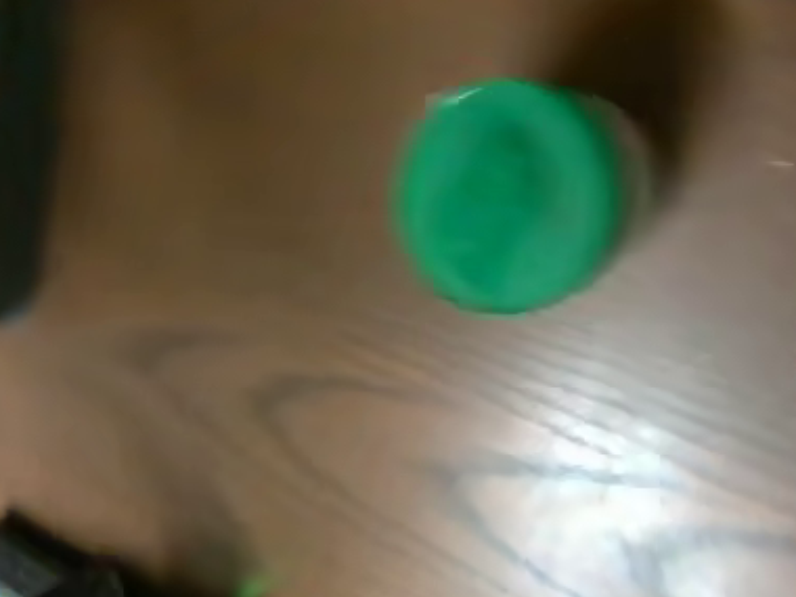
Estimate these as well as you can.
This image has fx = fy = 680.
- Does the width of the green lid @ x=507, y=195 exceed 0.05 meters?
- yep
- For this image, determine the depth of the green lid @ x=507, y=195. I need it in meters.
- 0.183 meters
